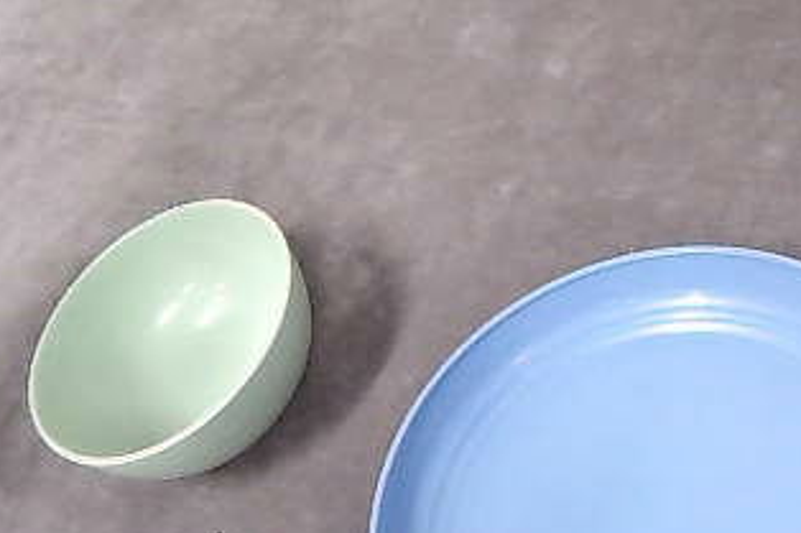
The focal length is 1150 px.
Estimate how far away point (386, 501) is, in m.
0.42
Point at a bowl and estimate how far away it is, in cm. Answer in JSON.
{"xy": [172, 353], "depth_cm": 56.7}
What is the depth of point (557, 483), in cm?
41.8
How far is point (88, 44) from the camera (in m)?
0.78
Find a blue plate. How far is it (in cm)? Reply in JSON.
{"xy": [677, 490], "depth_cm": 39.8}
